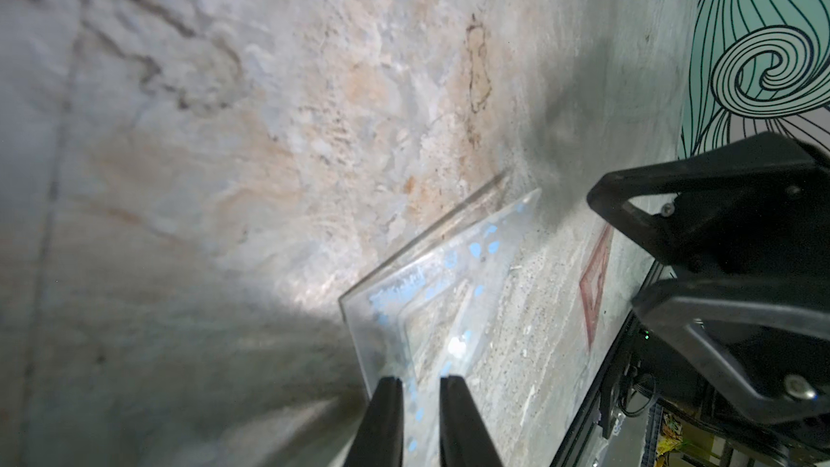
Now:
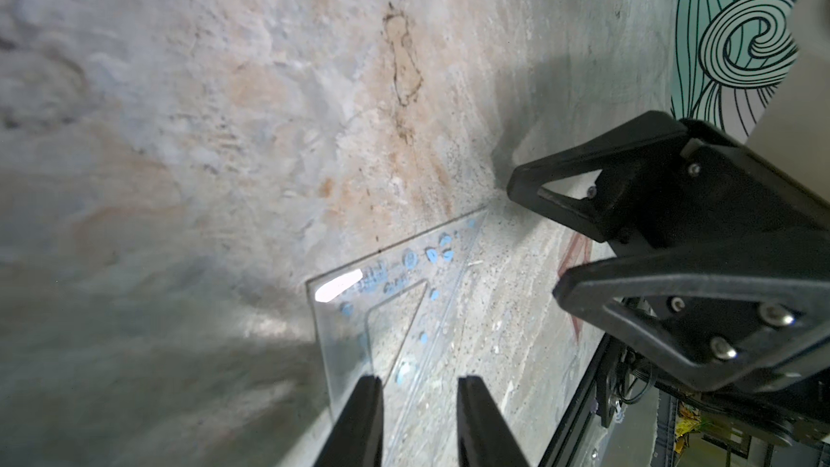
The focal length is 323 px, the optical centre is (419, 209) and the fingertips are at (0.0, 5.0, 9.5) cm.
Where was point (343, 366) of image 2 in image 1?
[405, 356]
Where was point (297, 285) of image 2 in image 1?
[379, 275]
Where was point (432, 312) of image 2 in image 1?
[478, 312]
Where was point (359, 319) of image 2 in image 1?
[421, 312]
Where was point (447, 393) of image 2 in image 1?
[482, 391]
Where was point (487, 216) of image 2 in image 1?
[529, 223]
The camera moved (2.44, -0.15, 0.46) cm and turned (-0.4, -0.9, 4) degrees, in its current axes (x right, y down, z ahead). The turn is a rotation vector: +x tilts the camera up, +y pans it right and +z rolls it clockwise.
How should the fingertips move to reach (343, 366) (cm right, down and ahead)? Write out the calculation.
Same point in image 1: (405, 356)
Lens distortion: small
With the camera's turn undone = (405, 356) rotated by (0.4, 0.9, -4) degrees = (420, 354)
Disparity in x = 420 - 343 = 77 px
Pixels from centre = 420 - 419 = 1 px
Depth = (focal length * move right - pixels from centre * move ahead) / disparity = (323 * 2.44 - 1 * 0.46) / 77 = (788.12 - 0.46) / 77 = 787.66 / 77 = 10.2 cm
Right of the camera: about -2.4 cm
Down from the camera: about 4.6 cm
From the fingertips = (right, down, depth) - fingertips = (-2.4, 4.6, 10.2) - (0.0, 5.0, 9.5) = (-2.4, -0.4, 0.7) cm
Between the fingers? maybe
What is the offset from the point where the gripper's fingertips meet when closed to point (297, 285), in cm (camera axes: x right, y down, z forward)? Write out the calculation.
Same point in image 1: (379, 275)
Lens distortion: small
With the camera's turn undone = (379, 275) rotated by (0.4, 0.9, -4) degrees = (389, 275)
Disparity in x = 389 - 297 = 92 px
Pixels from centre = 389 - 419 = -30 px
Depth = (focal length * move right - pixels from centre * move ahead) / disparity = (323 * 2.44 - (-30) * 0.46) / 92 = (788.12 - (-13.8)) / 92 = 801.92 / 92 = 8.7 cm
Right of the camera: about -3.3 cm
Down from the camera: about 1.9 cm
From the fingertips = (right, down, depth) - fingertips = (-3.3, 1.9, 8.7) - (0.0, 5.0, 9.5) = (-3.3, -3.1, -0.8) cm
Between the fingers? no
